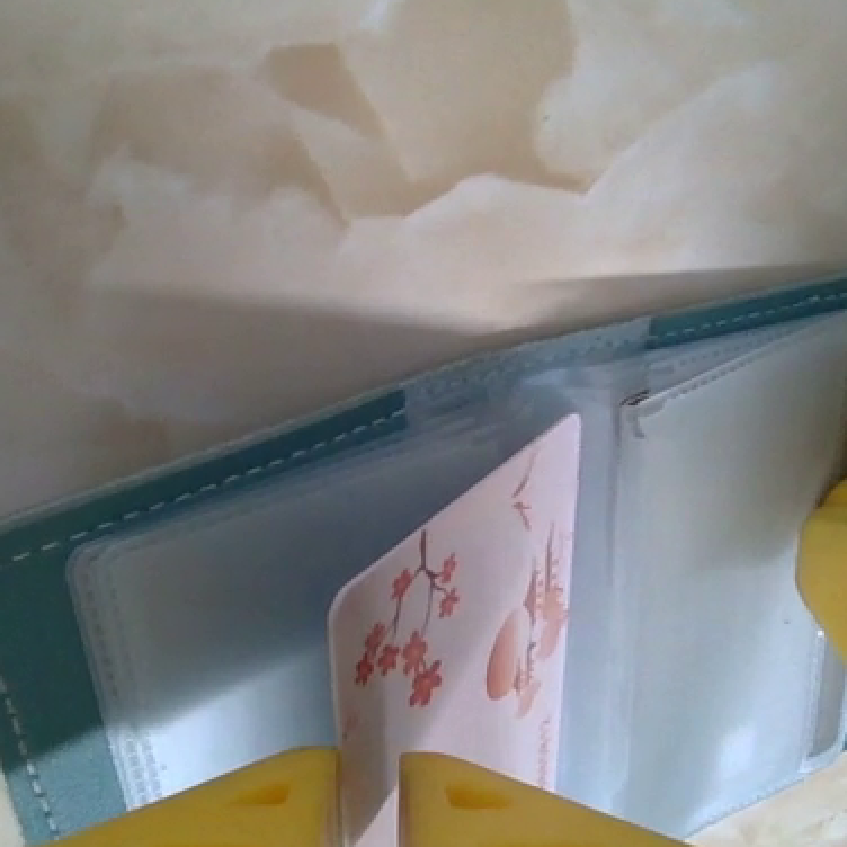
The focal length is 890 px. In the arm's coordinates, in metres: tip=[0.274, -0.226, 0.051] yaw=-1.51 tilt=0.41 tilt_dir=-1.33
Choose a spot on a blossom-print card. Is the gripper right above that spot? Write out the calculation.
Blossom-print card: pixel (469, 620)
Where the gripper would land: (276, 638)
Gap right in the picture ~ 0.020 m
Gap up in the picture ~ 0.009 m
Picture right, in the arm's axes = (cos(yaw), sin(yaw)) = (cos(-1.51), sin(-1.51)) = (0.061, -0.998)
Picture up, in the arm's axes = (-sin(yaw), cos(yaw)) = (0.998, 0.061)
Move = gap right * picture right + gap up * picture up = 0.020 * (0.061, -0.998) + 0.009 * (0.998, 0.061) = (0.010, -0.019) m
Goal = tip + move = (0.274, -0.226) + (0.010, -0.019) = (0.284, -0.245) m
Distance to move = sqrt(0.010**2 + (-0.019)**2) = 0.021 m
Lined up (within 0.02 m)? 0.021 >= 0.02, so no
